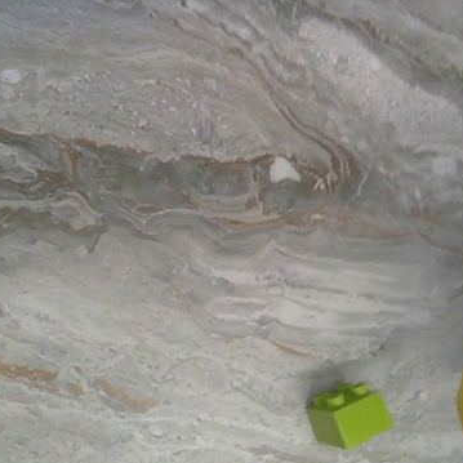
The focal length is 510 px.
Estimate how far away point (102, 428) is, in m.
0.256
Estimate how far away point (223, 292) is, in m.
0.297
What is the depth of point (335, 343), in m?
0.306
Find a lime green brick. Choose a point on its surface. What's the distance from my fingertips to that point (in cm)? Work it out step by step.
Where the fingertips would meet: pixel (206, 384), depth ~ 9.3 cm
Lime green brick: pixel (350, 415), depth ~ 26.3 cm
Forward = object depth - fingertip depth = 26.3 - 9.3 = 17.0 cm
Right of the fingertips ~ 7.7 cm
Down from the fingertips ~ 8.1 cm
Distance = sqrt(forward**2 + right**2 + down**2) = sqrt(17.0**2 + 7.7**2 + 8.1**2) = 20.3 cm
